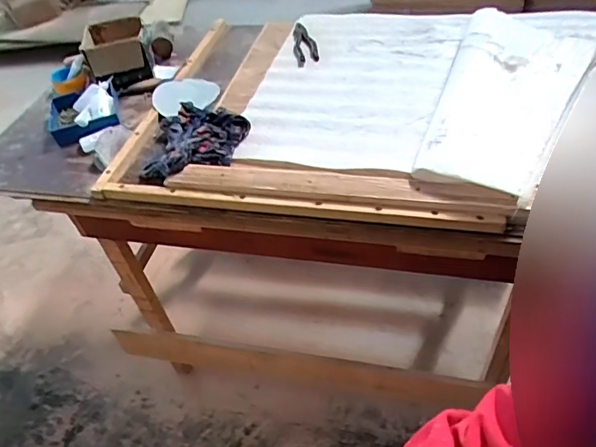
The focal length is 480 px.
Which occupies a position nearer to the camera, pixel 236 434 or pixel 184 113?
pixel 184 113

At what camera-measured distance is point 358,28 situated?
121.2 cm

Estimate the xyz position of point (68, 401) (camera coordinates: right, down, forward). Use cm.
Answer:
(-68.6, 53.3, 144.1)

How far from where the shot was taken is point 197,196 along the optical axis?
83.1 centimetres

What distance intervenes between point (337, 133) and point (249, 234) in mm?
250

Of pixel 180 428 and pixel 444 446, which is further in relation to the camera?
pixel 180 428

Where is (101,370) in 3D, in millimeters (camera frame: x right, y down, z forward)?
(-609, 458, 1495)

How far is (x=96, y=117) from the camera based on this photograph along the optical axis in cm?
102.7

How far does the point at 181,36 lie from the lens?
4.099 feet

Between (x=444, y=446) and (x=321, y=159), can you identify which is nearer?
(x=444, y=446)

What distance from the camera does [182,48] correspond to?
123.7 centimetres

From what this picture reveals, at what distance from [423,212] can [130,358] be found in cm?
111.8

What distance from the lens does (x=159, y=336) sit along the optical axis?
130.4cm

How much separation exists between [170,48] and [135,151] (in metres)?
0.382

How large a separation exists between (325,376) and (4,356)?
1087 millimetres

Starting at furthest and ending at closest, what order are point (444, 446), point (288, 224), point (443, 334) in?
point (443, 334) > point (288, 224) > point (444, 446)

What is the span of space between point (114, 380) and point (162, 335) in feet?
1.006

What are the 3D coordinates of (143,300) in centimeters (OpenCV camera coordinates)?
(-38.3, 19.0, 119.6)

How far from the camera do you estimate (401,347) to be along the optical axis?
1.473m

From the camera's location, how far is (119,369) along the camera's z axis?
1.482 m

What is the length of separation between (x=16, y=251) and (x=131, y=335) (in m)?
0.888

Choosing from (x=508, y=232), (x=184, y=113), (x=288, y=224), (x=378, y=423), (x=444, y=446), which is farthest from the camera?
(x=378, y=423)

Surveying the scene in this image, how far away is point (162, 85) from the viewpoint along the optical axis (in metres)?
1.032
